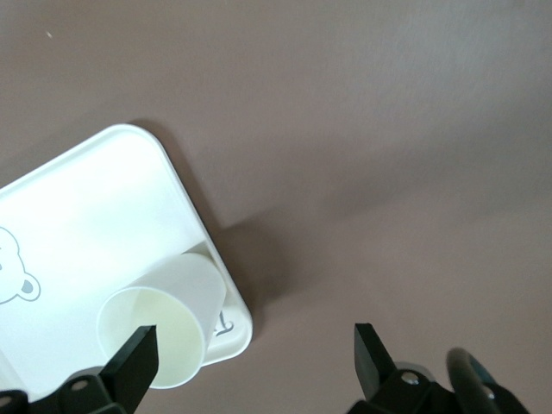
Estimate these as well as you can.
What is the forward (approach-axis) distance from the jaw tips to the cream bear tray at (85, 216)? roughly 0.130 meters
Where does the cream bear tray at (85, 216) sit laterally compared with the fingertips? left: 0.154 meters
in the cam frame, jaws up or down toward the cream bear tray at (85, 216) up
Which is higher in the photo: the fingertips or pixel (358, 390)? the fingertips
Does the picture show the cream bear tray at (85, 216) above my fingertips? yes
